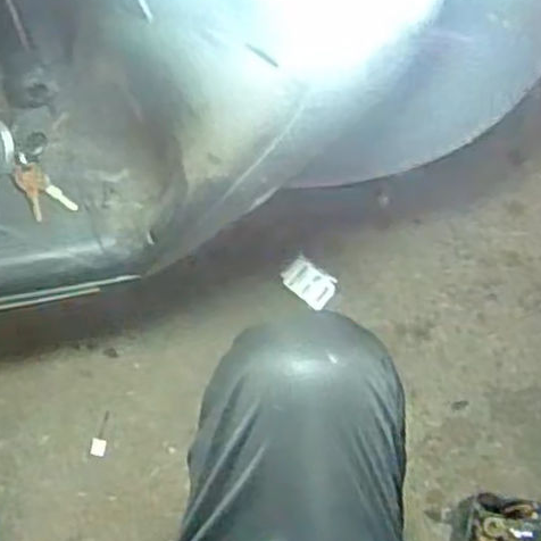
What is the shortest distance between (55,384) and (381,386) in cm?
56.3

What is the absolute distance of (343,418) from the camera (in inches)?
21.84

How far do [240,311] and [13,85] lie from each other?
42.8 centimetres

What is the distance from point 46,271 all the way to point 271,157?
27.0cm

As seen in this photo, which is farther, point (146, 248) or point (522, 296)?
point (522, 296)

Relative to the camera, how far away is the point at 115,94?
73.7cm

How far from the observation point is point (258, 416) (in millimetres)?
557

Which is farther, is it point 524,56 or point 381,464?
point 524,56

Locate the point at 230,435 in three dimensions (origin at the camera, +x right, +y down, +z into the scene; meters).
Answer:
(-0.030, 0.121, 0.563)

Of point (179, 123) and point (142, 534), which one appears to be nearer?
point (179, 123)

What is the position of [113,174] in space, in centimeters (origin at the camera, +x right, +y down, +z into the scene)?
(-15.5, -9.2, 77.5)

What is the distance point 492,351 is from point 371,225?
23.4 centimetres

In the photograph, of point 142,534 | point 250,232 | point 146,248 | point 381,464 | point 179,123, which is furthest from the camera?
point 250,232

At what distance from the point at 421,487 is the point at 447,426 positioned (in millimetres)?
90

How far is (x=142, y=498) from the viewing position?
3.158 ft

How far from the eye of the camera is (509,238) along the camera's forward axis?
1.128 m

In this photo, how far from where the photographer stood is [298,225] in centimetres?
109.2

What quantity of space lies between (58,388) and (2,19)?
455 millimetres

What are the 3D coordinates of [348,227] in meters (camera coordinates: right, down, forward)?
(0.103, -0.055, 1.098)

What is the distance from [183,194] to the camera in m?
0.669

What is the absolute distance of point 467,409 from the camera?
3.437ft

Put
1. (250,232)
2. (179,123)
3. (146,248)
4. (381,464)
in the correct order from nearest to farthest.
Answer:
(381,464) → (179,123) → (146,248) → (250,232)

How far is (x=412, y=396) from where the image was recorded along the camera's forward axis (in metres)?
1.059
